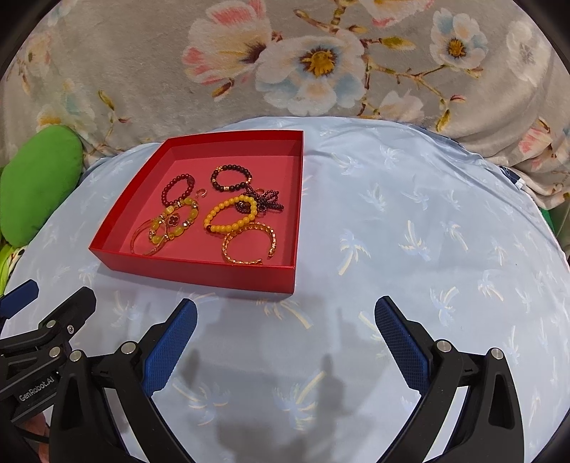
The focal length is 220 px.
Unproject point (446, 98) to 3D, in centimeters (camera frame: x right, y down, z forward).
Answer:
(37.7, -33.2, 33.3)

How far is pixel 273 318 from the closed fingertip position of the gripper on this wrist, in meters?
0.069

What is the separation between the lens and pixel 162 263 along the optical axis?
0.178m

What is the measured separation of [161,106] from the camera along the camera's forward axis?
368 millimetres

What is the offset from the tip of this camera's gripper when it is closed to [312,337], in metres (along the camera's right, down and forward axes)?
(0.021, 0.048, 0.046)

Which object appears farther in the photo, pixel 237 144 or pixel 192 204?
pixel 237 144

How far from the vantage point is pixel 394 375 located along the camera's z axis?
0.146 meters

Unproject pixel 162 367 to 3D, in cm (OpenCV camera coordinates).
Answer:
(-4.7, 4.8, 6.4)

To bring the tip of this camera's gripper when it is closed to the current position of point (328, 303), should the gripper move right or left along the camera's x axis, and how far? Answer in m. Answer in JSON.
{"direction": "right", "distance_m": 0.038}

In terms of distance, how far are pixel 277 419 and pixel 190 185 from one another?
1.031 feet

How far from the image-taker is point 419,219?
26.2cm

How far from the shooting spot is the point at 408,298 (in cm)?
19.3

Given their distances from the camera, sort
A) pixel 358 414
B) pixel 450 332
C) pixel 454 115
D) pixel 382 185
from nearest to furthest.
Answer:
pixel 358 414, pixel 450 332, pixel 382 185, pixel 454 115

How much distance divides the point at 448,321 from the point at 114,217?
1.359 feet

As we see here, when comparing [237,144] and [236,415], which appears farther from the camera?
[237,144]

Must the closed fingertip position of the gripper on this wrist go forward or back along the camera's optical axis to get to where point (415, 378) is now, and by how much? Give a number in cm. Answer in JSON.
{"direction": "back", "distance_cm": 7.2}

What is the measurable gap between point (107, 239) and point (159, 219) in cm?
7.9

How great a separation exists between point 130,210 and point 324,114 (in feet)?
1.416

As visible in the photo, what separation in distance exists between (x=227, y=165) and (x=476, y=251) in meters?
0.406

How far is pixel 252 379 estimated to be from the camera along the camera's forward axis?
15.2 centimetres

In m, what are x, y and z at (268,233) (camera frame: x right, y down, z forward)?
(-0.020, -0.007, 0.249)

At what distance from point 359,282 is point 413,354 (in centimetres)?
14.6

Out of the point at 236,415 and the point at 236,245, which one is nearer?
the point at 236,415

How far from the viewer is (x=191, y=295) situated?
20.1cm

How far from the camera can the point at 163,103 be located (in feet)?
1.189

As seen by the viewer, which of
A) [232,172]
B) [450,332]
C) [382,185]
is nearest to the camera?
[450,332]

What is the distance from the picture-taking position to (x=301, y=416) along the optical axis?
0.131 meters
